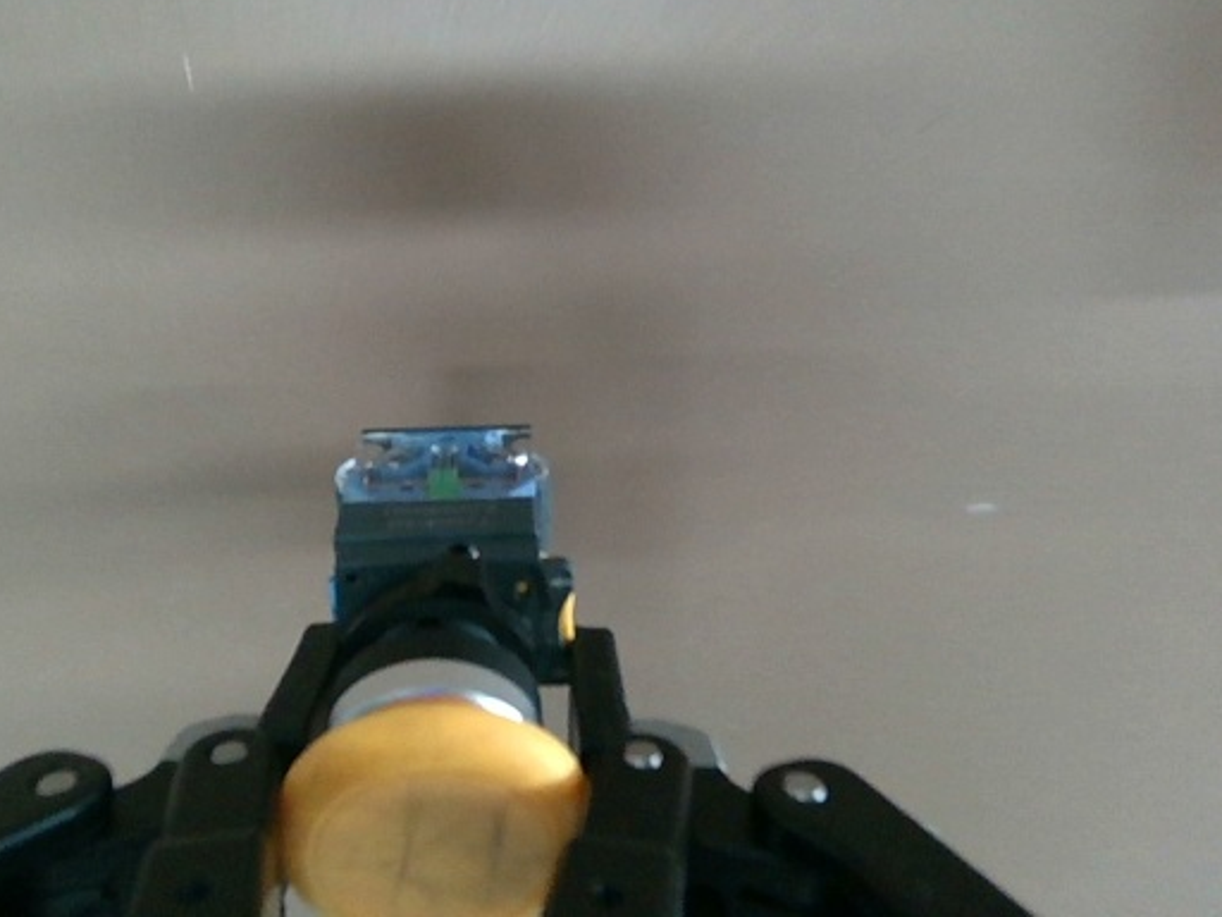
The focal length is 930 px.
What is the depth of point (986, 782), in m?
0.286
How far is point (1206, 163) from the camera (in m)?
0.228
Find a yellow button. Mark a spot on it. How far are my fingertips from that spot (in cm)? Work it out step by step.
Where the fingertips would meet: pixel (465, 684), depth ≈ 16.4 cm
Yellow button: pixel (437, 808), depth ≈ 10.2 cm
Forward = object depth − fingertip depth = 10.2 − 16.4 = -6.2 cm
Right of the fingertips ≈ 0.1 cm
Down from the fingertips ≈ -0.8 cm
Straight-line distance = √(forward² + right² + down²) = √((-6.2)² + 0.1² + (-0.8)²) = 6.3 cm
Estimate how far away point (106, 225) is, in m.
0.222
